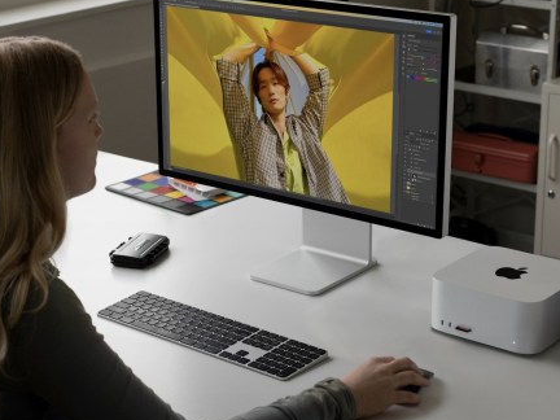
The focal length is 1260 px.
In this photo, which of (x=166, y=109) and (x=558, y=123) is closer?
(x=166, y=109)

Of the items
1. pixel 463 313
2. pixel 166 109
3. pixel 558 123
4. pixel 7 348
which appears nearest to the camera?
pixel 7 348

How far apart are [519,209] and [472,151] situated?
49 centimetres

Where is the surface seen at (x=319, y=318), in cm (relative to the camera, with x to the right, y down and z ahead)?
(7, 18, 209)

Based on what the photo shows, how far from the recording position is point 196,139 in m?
2.34

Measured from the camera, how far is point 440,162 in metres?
2.02

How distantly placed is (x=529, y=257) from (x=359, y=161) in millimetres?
323

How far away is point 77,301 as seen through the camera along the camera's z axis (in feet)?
5.23

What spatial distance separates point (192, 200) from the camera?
265cm

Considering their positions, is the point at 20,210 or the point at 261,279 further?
the point at 261,279

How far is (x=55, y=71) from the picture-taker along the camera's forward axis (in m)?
1.58

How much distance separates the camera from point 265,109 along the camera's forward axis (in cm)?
219

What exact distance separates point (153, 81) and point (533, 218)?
1449 millimetres

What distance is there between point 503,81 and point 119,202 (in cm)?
177

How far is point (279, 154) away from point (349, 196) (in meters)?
0.15

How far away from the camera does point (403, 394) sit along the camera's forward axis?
1796 millimetres

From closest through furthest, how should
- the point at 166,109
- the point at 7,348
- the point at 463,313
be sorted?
the point at 7,348, the point at 463,313, the point at 166,109

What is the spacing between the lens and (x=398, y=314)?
2.10 meters

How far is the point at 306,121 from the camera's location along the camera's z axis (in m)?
2.14

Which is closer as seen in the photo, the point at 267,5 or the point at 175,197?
the point at 267,5

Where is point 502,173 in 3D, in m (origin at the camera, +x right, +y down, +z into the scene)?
(0.71, -0.12, 4.02)

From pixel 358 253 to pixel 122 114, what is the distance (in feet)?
5.75

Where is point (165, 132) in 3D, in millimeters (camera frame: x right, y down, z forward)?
(-219, -147, 2395)
